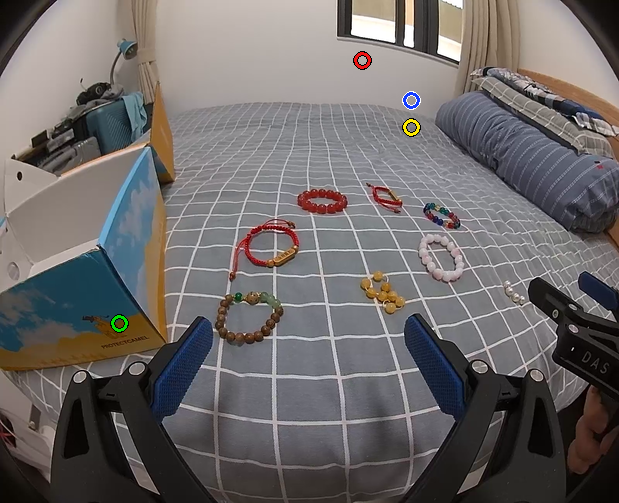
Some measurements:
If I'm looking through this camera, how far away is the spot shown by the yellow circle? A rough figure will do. It's roughly 90cm from the lens.
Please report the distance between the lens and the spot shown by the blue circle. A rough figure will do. That's 102cm.
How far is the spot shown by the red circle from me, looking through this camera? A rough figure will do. Approximately 89cm.
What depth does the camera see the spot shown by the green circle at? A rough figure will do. Roughly 14cm.
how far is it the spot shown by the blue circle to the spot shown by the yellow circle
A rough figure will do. Looks like 31cm.
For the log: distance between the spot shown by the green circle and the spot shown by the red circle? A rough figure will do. I'd say 136cm.
